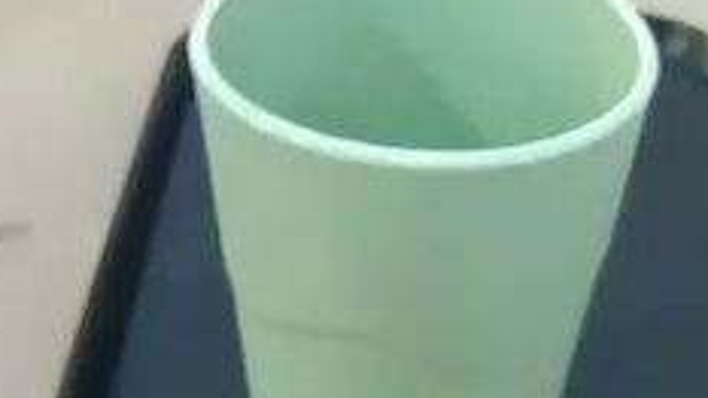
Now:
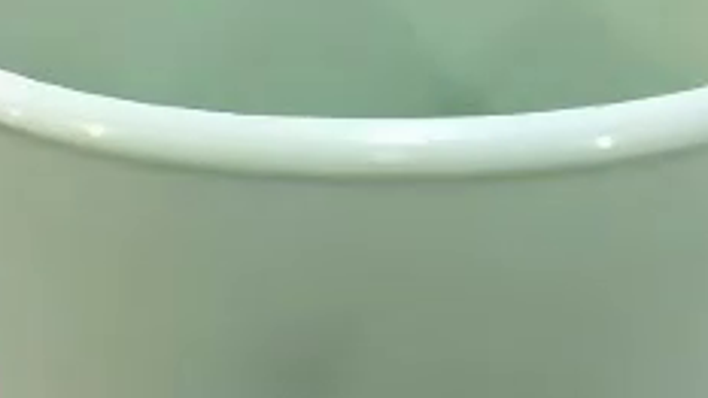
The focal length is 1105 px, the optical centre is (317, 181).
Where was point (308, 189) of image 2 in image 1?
moved
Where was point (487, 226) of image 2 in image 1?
moved
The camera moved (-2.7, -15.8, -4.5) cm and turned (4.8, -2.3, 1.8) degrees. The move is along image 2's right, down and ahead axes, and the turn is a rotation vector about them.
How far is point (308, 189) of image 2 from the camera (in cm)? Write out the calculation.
Same point in image 1: it moved, so can't triangulate
Estimated depth ~ 5.9 cm
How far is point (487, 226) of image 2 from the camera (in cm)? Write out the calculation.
Same point in image 1: it moved, so can't triangulate
Estimated depth ~ 5.9 cm
